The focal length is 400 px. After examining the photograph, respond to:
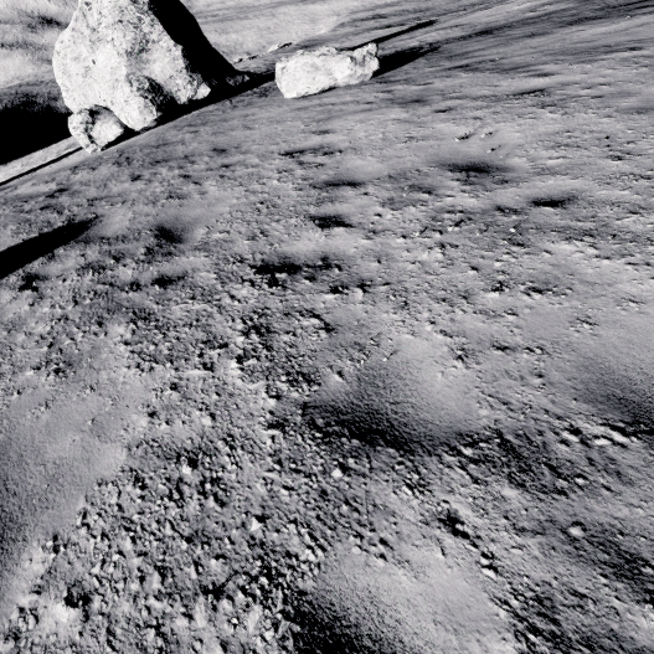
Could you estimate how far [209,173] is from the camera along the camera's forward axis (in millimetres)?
7487

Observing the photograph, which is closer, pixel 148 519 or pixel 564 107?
pixel 148 519

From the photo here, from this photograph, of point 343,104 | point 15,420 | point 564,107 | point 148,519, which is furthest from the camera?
point 343,104

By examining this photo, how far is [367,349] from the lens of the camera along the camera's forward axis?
9.72 ft

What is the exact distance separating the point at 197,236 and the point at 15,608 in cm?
419

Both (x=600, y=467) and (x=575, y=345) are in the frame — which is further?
(x=575, y=345)

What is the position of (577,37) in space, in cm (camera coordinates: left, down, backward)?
(-576, -670, -927)

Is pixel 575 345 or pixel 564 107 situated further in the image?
pixel 564 107

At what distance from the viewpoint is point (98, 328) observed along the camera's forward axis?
13.0ft

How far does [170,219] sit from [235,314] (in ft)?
10.5

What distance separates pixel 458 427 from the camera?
2347mm

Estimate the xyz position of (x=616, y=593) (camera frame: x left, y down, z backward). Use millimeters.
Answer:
(-1133, 1046, -1674)

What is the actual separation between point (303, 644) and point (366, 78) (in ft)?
43.9

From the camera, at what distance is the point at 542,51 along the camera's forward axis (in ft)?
29.6

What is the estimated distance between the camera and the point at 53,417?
3.07 metres

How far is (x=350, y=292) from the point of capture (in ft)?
11.6

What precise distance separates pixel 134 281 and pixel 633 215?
16.6ft

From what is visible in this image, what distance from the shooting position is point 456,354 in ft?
9.06

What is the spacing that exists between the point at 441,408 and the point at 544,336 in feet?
2.96

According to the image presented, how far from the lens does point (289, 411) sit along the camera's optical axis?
2673mm

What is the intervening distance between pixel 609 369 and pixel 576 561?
46.0 inches

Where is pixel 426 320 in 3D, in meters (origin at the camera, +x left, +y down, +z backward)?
(-0.75, -0.05, -3.07)

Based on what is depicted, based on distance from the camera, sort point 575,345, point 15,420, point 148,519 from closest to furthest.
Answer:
point 148,519 → point 575,345 → point 15,420
